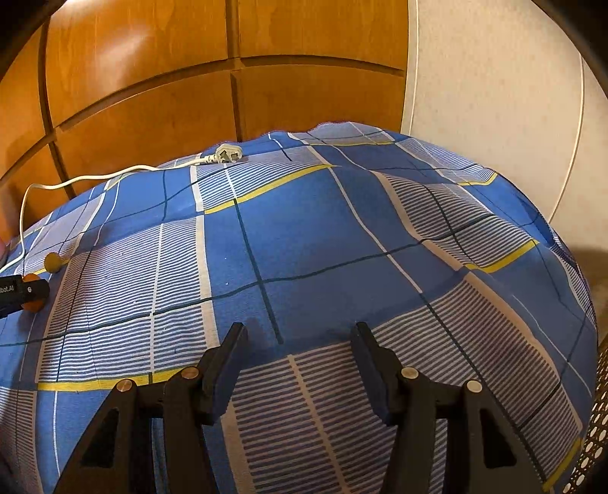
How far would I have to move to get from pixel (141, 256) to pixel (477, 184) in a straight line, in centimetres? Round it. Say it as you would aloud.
Forty-five centimetres.

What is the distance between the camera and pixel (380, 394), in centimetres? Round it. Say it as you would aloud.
Seven centimetres.

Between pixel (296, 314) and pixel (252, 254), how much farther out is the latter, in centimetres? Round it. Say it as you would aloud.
Four centimetres.

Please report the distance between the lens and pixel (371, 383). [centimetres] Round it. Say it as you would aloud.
Eight centimetres.

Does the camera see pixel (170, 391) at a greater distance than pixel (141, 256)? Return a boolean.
False

